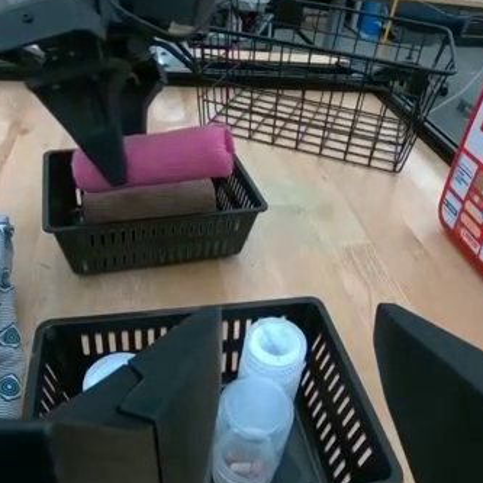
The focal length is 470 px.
Q: Could you estimate how far the brown roll near column 150, row 202 is from the camera? In cm, please.
A: Approximately 37 centimeters
Q: Give the horizontal offset in the image from the fingertips to the brown roll near column 150, row 202. In cm, please.
A: 9 centimeters left
